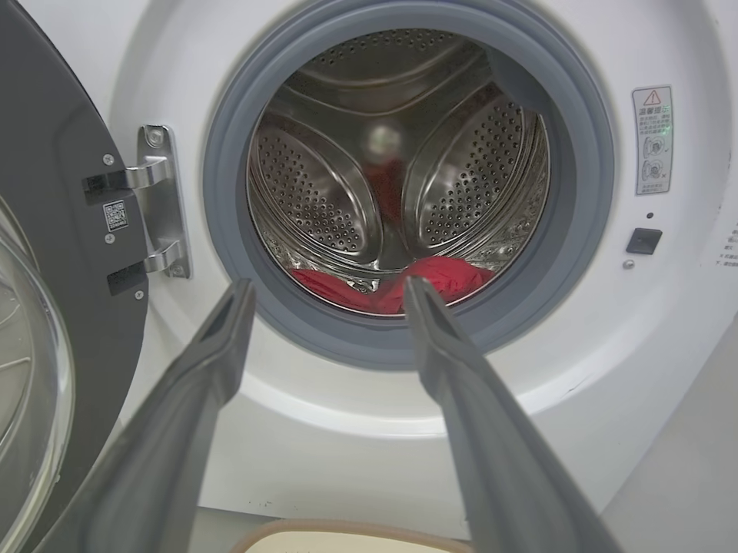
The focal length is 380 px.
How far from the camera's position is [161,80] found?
280 millimetres

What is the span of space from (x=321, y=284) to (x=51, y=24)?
419 millimetres

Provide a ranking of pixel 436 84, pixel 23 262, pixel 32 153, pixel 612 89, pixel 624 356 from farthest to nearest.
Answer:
pixel 436 84 > pixel 624 356 > pixel 612 89 > pixel 32 153 > pixel 23 262

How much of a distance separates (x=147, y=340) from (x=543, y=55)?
430 mm

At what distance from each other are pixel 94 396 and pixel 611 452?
1.710ft

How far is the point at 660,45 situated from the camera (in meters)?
0.262

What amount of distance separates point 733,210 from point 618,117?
0.117 meters

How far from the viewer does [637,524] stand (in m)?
0.615

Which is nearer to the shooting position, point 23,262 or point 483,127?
point 23,262

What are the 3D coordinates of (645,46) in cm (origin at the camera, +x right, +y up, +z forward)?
(18.9, 15.8, 26.3)

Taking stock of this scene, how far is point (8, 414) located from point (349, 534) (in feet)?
1.156

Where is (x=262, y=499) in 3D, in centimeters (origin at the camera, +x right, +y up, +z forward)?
(-14.8, -30.9, 51.9)

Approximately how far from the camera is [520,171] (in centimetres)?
70.8

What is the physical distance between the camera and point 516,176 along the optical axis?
27.98 inches

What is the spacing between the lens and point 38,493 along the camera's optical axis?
188 millimetres

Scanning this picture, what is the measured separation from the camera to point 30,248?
0.714 feet

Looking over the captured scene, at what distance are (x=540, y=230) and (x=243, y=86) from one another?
305mm

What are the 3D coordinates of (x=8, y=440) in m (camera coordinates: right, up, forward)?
(-0.238, -0.109, 0.227)

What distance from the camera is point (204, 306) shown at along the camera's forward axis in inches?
15.07

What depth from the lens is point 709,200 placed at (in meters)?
0.304

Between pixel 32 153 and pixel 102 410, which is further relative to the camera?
pixel 102 410

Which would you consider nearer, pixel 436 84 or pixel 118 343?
pixel 118 343

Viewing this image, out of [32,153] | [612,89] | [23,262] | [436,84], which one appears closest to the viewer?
[23,262]
